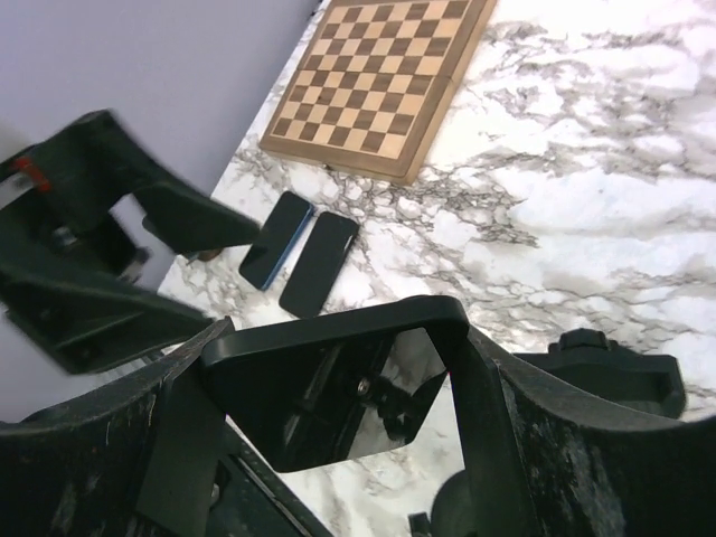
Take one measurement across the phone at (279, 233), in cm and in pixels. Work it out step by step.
True span: about 14.4 cm
Opposite edges: (250, 282), (301, 198)
Span in pixels = sqrt((301 - 250)^2 + (282 - 198)^2) = 98 px
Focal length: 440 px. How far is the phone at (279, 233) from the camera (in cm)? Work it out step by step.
Distance = focal length * true span / span in pixels = 440 * 14.4 / 98 = 64.7 cm
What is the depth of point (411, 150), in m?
0.547
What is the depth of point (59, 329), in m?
0.218
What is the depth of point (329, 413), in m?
0.136
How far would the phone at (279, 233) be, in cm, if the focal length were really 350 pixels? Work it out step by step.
Distance = focal length * true span / span in pixels = 350 * 14.4 / 98 = 51.4 cm
